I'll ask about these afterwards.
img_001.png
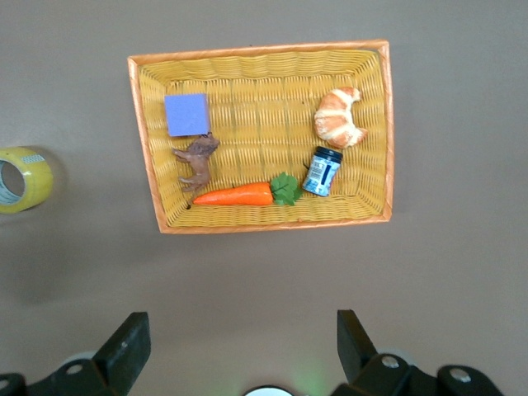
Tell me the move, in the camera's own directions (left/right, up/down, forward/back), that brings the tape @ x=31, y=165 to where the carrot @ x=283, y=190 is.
42.7cm to the right, then 4.2cm down, then 0.6cm forward.
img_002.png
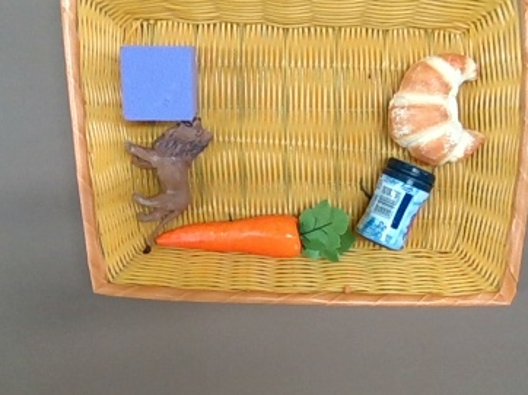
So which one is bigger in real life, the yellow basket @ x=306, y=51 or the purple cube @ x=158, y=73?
The yellow basket.
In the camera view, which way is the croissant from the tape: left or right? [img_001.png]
Right.
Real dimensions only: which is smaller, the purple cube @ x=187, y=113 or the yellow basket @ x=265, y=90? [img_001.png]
The purple cube.
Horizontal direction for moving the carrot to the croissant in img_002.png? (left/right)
Right.
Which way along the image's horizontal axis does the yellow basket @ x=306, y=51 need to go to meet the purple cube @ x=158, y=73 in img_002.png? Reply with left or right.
Left.
